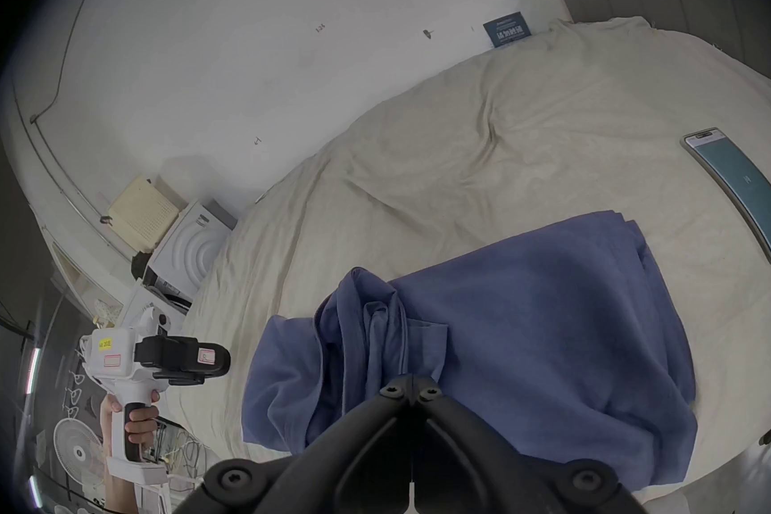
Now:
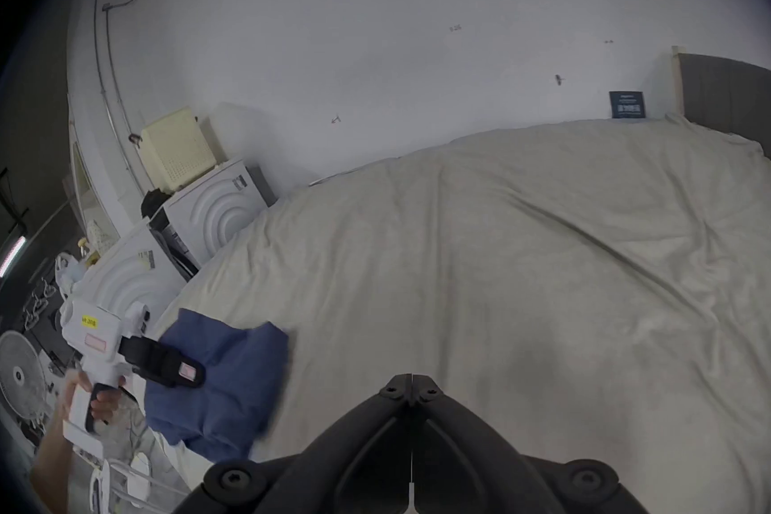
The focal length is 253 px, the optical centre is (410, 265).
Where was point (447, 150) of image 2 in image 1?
[341, 138]
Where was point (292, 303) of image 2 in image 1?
[235, 299]
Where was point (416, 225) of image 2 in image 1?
[294, 220]
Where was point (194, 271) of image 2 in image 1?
[189, 305]
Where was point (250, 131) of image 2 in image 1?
[196, 174]
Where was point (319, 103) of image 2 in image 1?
[240, 133]
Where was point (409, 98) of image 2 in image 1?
[306, 102]
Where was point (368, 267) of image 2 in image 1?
[267, 261]
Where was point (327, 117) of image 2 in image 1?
[250, 141]
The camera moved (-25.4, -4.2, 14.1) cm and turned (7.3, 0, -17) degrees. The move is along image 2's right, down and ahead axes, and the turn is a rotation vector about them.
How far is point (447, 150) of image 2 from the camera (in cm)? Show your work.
Same point in image 1: (341, 138)
Lens distortion: too large to triangulate
Depth by eye ≈ 79.8 cm
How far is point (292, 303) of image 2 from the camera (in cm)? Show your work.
Same point in image 1: (235, 299)
Lens distortion: too large to triangulate
Depth by eye ≈ 37.4 cm
